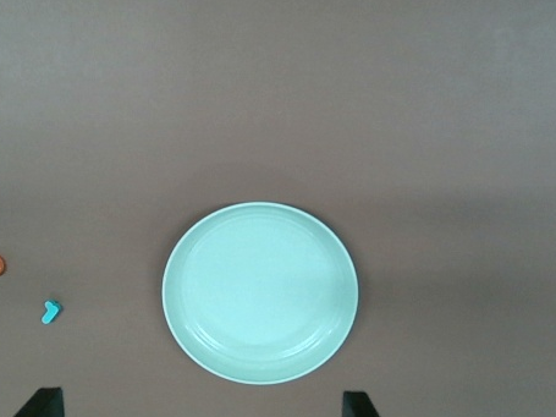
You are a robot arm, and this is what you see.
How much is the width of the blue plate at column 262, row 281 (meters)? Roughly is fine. 0.20 meters
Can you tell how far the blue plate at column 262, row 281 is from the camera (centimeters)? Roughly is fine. 50 centimeters
